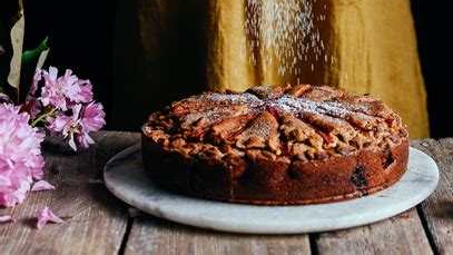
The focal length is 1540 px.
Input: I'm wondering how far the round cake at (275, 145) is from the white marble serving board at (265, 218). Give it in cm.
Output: roughly 7.9 centimetres
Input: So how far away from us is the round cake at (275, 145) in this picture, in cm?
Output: roughly 139.2 centimetres
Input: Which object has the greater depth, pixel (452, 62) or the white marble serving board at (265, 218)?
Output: pixel (452, 62)
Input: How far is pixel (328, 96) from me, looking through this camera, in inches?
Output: roughly 61.3 inches
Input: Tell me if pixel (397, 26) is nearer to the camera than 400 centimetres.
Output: yes
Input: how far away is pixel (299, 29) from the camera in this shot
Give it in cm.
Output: roughly 179.3 centimetres
